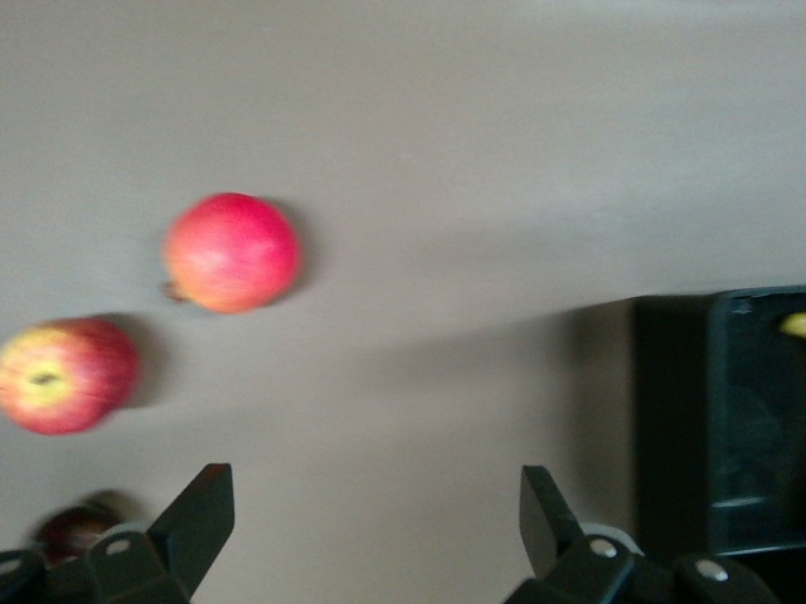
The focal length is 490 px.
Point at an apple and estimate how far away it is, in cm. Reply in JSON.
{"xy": [64, 375], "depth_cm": 28.4}
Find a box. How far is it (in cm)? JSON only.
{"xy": [736, 415], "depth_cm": 39.5}
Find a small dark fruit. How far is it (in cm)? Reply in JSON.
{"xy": [77, 529], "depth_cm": 30.9}
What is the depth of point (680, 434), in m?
0.32
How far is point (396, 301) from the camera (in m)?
0.36
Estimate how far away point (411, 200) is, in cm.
35.8
